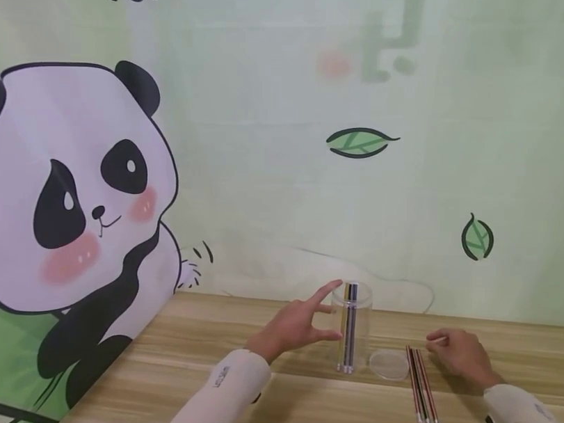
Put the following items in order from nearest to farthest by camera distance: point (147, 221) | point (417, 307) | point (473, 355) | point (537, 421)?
point (537, 421) → point (473, 355) → point (147, 221) → point (417, 307)

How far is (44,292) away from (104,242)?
144 mm

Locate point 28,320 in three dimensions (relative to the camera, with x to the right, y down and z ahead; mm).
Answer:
(-336, 161, 498)

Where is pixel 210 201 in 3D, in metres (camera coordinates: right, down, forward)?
(-0.162, -0.025, 0.830)

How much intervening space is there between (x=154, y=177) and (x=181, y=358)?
1.344 feet

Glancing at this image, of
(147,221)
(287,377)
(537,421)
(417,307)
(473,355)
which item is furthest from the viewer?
(417,307)

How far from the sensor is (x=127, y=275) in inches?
28.66

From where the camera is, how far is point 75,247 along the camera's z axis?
543mm

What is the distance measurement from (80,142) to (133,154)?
110mm

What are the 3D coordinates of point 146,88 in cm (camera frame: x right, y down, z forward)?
(-26.0, -26.3, 70.1)

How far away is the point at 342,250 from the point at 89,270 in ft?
1.648

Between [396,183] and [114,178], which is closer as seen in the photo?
[114,178]

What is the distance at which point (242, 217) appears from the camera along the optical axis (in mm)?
828

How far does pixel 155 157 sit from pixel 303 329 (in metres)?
0.485

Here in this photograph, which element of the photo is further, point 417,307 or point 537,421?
point 417,307

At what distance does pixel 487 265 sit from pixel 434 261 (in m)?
0.112

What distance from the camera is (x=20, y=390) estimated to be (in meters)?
0.515

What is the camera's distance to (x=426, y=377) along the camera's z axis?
65.8 centimetres

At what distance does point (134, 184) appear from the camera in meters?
0.707

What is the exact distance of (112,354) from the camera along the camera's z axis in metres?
0.728

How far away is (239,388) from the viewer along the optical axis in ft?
1.480

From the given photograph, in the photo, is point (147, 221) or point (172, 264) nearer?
point (147, 221)

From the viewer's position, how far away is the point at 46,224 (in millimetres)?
479
